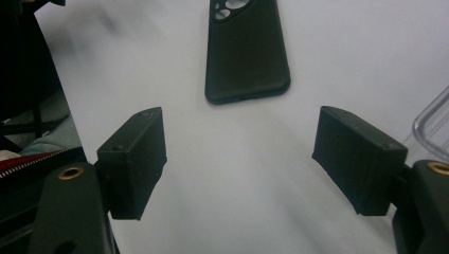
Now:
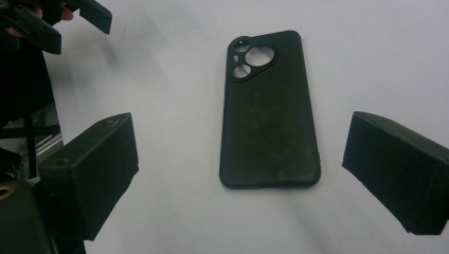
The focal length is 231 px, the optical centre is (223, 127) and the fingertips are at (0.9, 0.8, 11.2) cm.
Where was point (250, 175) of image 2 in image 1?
[231, 88]
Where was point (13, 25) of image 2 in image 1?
out of view
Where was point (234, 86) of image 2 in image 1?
[216, 26]
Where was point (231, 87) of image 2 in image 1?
[213, 27]
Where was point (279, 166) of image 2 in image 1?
[255, 78]
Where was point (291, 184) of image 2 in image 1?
[266, 92]
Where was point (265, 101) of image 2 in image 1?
[242, 33]
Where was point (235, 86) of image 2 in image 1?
[217, 26]
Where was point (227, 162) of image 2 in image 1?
[211, 81]
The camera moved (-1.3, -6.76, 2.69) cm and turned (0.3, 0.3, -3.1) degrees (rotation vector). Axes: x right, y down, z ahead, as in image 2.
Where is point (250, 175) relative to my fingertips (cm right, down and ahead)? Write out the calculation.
Same point in image 1: (231, 88)
Lens distortion: small
Without the rotation = (231, 88) rotated by (-0.3, -0.3, 3.1) degrees = (232, 90)
Shift in y = 90 - 175 = -85 px
Pixels from centre = 90 - 127 = -37 px
Depth = (focal length * move down - pixels from centre * move ahead) / shift = (231 * (-6.76) - (-37) * 2.69) / (-85) = (-1561.56 - (-99.53)) / (-85) = -1462.03 / (-85) = 17.2 cm
Right of the camera = (x - centre x) * depth / focal length = (250 - 223) * 17.2 / 231 = 2.0 cm
Down from the camera = (y - centre y) * depth / focal length = (175 - 127) * 17.2 / 231 = 3.6 cm
Offset = (right, down, depth) - fingertips = (2.0, 3.6, 17.2) - (0.9, 0.8, 11.2) = (1.1, 2.8, 6.0) cm
Between the fingers? no
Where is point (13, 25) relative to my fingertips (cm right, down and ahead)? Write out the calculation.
Same point in image 1: out of view, so can't triangulate
Estimated depth ~ 19.7 cm
Right of the camera ~ -18.1 cm
Down from the camera ~ -8.8 cm
Offset = (right, down, depth) - fingertips = (-18.1, -8.8, 19.7) - (0.9, 0.8, 11.2) = (-19.0, -9.6, 8.5) cm
Between the fingers? no
